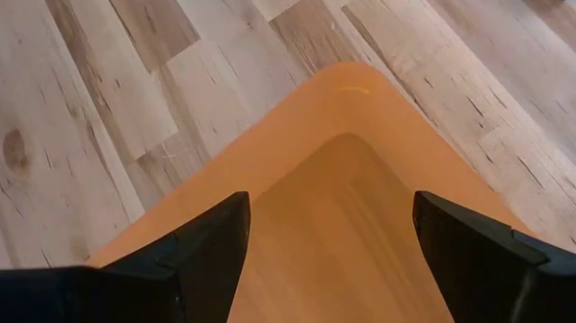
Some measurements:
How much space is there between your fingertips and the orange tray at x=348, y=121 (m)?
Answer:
0.090
